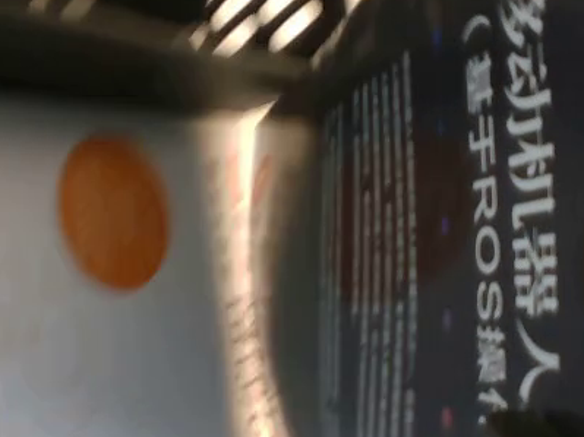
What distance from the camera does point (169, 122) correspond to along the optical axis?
334 mm

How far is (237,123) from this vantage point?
14.35 inches

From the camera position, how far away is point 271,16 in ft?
1.110

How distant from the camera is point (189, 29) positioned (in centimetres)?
34.0

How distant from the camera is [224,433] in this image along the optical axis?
1.062 feet
